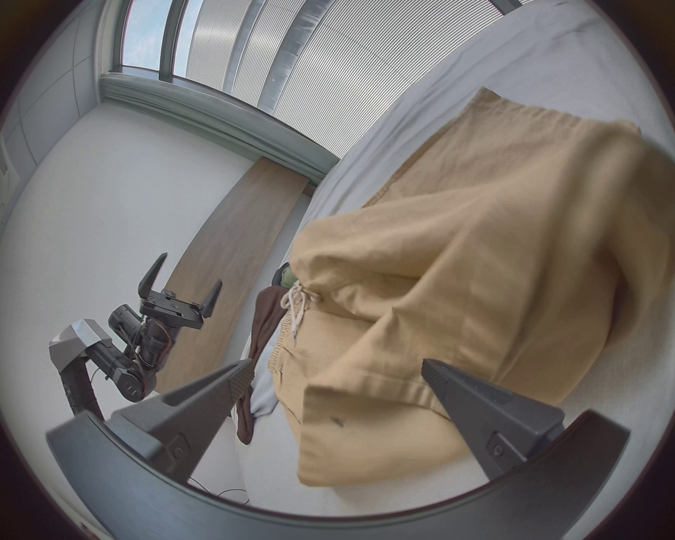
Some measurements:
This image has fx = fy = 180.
Point x=229, y=298 is how far from the camera in centimetres? Just the number. -> 78.9
Depth estimate for point x=404, y=406, please. I need it in centimetres. Just the number. -> 9.9
Depth of point x=230, y=156 from the viewer in centimetres? Just the number. -> 107.0
Given 12 cm, is point x=235, y=383 nearer the camera than that? -> Yes
How far do you reckon point x=439, y=218 is from point x=190, y=280 in centimetres? Just the number. -> 98.5
Compare the depth of point x=190, y=280 and point x=439, y=218; which is closer to the camera? -> point x=439, y=218
What is the depth value of point x=184, y=155 in centimetres? Just the number. -> 88.6
